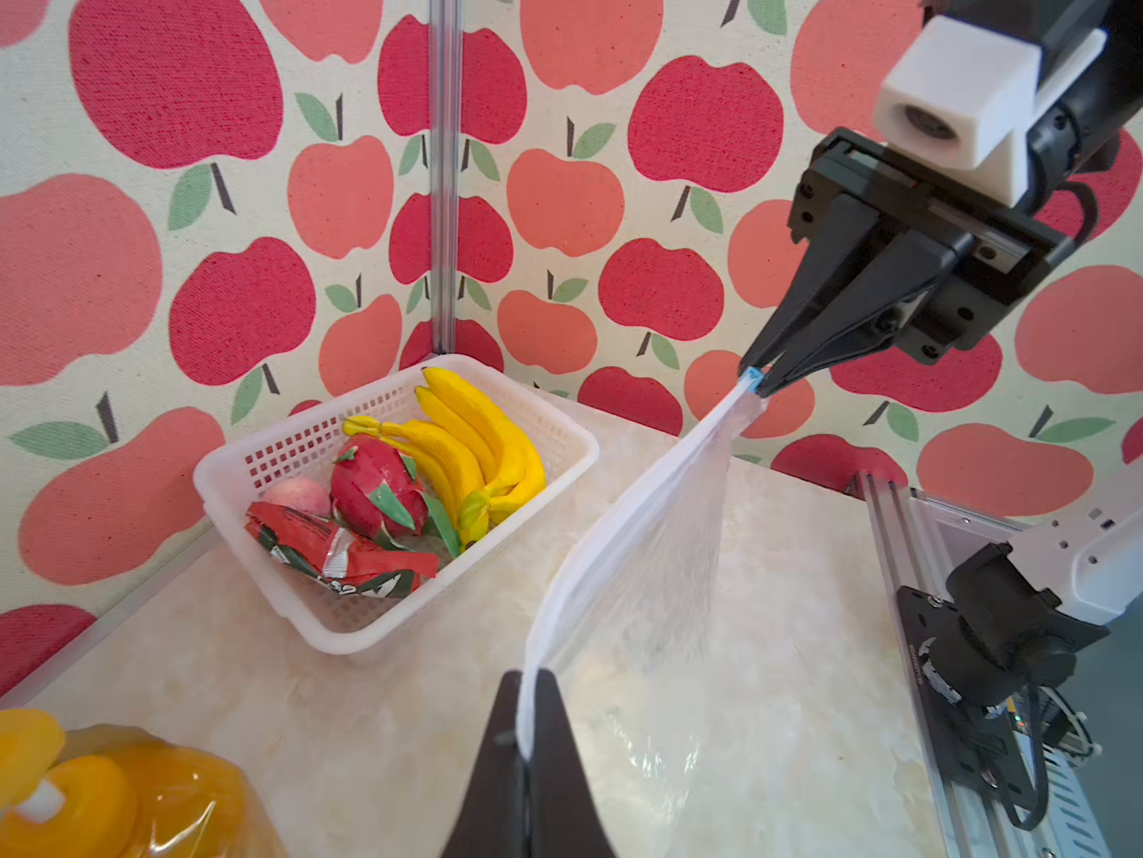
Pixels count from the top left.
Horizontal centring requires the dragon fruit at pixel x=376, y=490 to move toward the right.
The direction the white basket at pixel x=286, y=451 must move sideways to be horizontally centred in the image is right.
